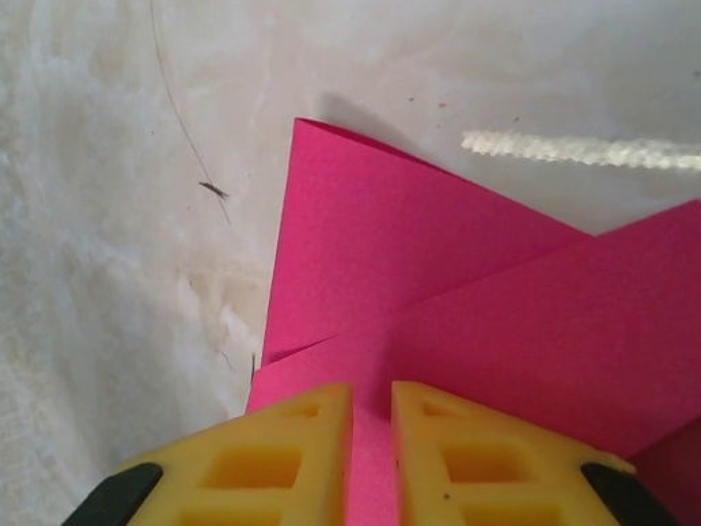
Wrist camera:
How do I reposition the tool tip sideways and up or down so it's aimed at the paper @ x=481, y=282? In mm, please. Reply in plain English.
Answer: You point straight at the paper @ x=481, y=282 after moving 15 millimeters to the right and 30 millimeters up.
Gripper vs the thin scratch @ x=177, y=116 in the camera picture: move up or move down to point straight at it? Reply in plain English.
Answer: To line up on the thin scratch @ x=177, y=116, the camera view shows the gripper should go up.
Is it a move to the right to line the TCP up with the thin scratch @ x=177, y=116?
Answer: no
